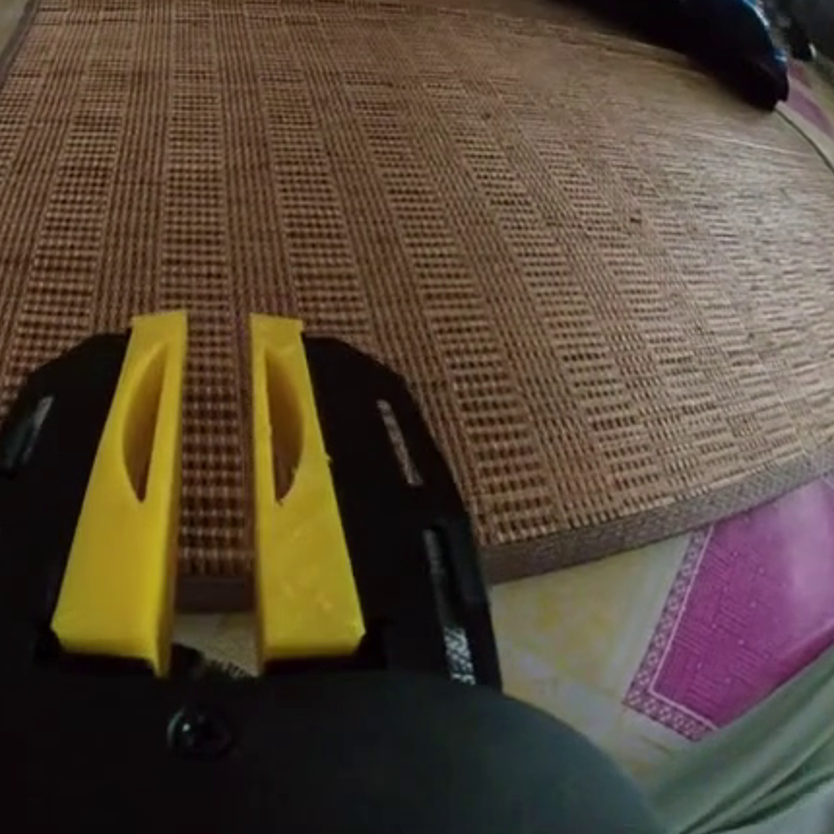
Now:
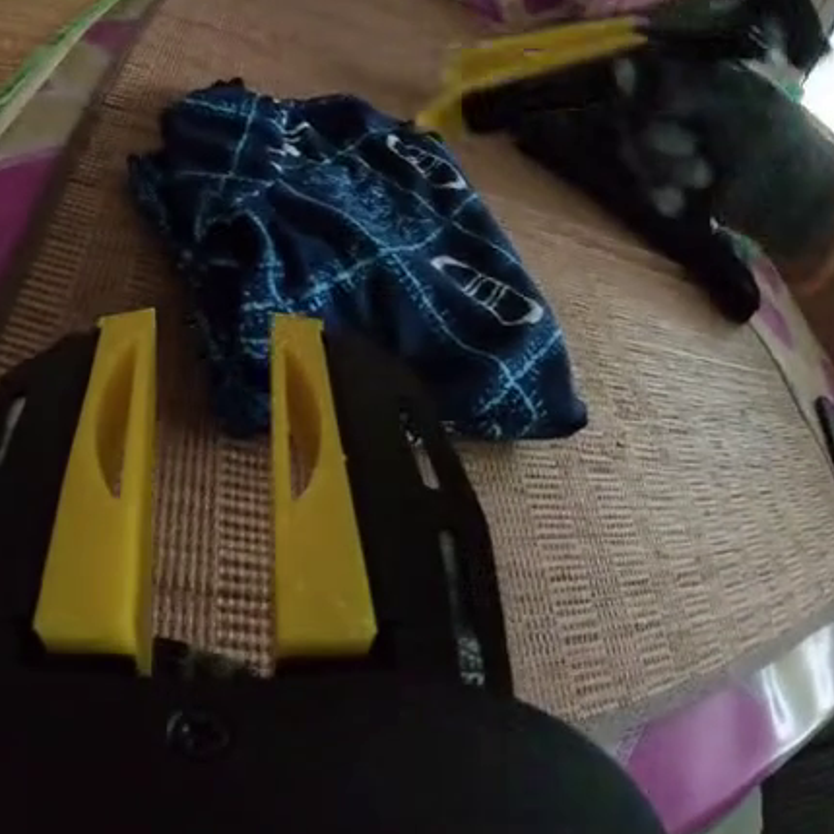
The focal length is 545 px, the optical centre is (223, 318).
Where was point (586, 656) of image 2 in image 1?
[623, 443]
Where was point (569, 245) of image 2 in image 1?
[552, 44]
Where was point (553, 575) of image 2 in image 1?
[567, 353]
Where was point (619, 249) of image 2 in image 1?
[615, 46]
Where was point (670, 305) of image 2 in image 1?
[681, 93]
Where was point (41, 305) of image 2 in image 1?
out of view
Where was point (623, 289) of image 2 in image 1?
[623, 80]
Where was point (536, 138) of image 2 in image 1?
out of view
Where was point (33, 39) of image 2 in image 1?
out of view
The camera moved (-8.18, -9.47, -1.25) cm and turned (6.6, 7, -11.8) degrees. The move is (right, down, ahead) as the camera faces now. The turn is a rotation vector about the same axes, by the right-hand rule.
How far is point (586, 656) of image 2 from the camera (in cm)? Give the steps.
Same point in image 1: (623, 443)
Lens distortion: too large to triangulate
Depth by eye ≈ 30.2 cm
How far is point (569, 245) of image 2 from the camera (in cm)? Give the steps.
Same point in image 1: (552, 44)
Lens distortion: too large to triangulate
Depth by eye ≈ 70.8 cm
